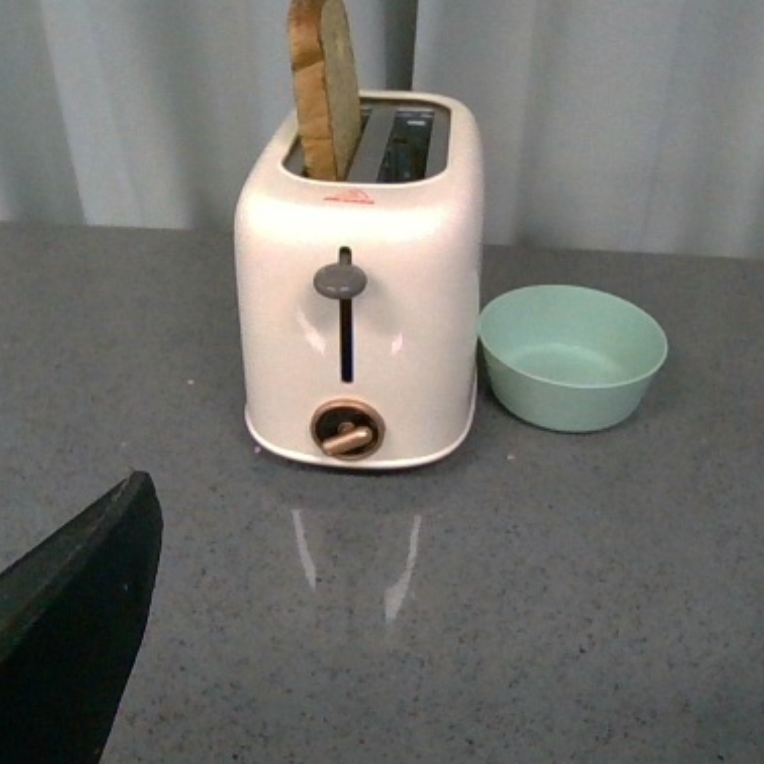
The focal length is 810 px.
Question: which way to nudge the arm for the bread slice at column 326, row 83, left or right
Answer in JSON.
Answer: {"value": "left"}

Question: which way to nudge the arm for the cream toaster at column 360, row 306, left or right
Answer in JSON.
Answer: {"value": "left"}

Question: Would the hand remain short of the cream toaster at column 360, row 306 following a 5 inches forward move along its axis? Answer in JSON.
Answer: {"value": true}

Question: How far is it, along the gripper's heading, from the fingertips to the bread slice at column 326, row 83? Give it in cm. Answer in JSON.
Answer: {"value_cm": 36.0}

